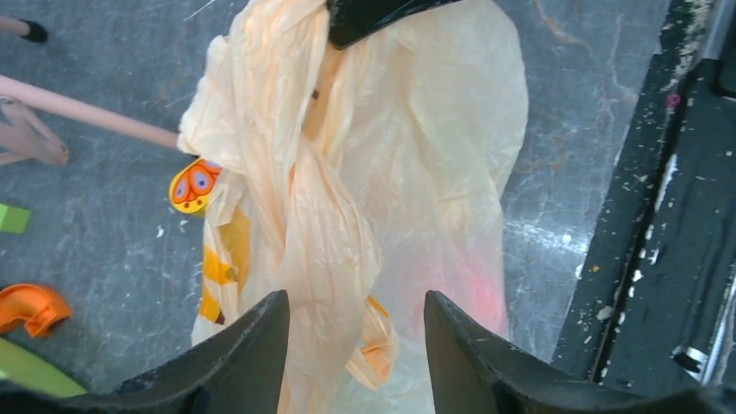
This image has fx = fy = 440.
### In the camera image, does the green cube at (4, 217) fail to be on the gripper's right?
yes

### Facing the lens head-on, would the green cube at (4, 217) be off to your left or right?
right

